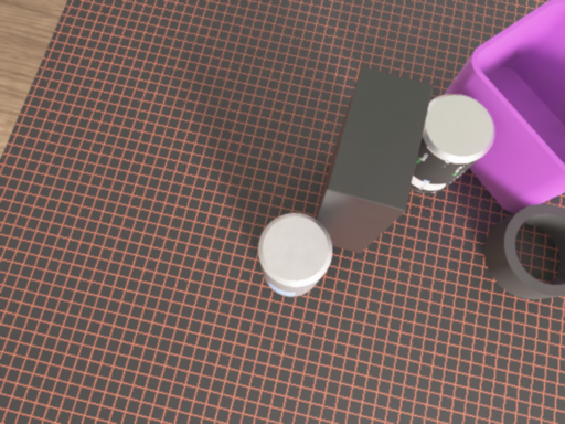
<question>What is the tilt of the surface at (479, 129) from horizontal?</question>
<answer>0 deg.</answer>
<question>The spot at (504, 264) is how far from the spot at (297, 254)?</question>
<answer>9.4 inches.</answer>
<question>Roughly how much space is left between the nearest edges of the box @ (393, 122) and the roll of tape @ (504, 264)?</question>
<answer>5.4 inches.</answer>
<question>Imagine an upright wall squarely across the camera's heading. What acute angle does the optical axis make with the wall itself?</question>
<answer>15 deg.</answer>
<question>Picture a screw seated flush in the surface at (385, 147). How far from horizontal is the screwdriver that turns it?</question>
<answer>90 deg.</answer>
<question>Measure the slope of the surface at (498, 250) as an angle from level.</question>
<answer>90 deg.</answer>
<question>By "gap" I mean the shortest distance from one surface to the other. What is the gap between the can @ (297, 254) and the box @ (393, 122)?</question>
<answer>0.2 inches.</answer>
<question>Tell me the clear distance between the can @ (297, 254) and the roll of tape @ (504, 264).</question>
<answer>7.5 inches.</answer>
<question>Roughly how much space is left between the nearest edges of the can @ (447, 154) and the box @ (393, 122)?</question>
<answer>0.6 inches.</answer>
